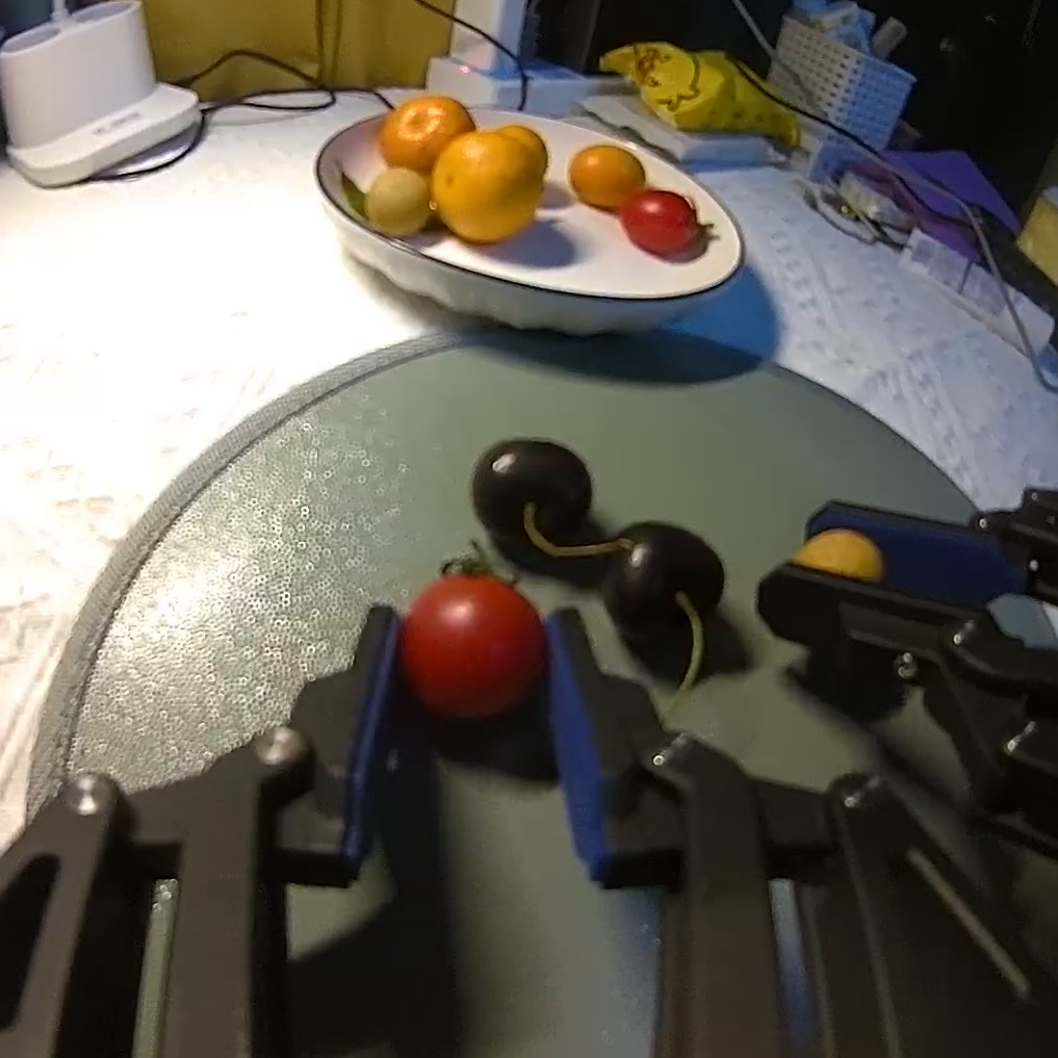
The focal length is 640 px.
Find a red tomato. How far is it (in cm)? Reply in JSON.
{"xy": [471, 642], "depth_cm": 10.8}
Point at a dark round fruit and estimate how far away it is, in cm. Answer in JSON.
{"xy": [668, 562], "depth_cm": 12.9}
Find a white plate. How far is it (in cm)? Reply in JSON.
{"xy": [564, 248], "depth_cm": 24.9}
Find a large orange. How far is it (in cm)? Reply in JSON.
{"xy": [419, 130], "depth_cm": 24.3}
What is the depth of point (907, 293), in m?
0.31
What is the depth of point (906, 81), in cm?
37.0
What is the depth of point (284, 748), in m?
0.08
